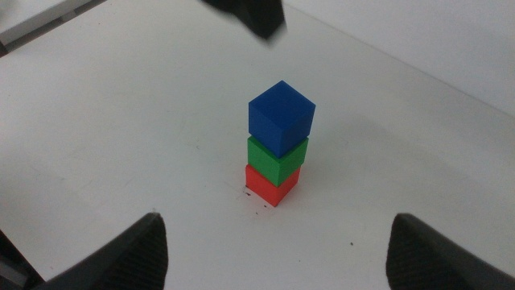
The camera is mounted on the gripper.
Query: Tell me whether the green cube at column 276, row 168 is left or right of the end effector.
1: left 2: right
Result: 2: right
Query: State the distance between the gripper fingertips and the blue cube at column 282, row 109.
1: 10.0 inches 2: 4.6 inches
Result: 1: 10.0 inches
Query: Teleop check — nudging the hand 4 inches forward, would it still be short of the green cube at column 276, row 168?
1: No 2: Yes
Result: 2: Yes
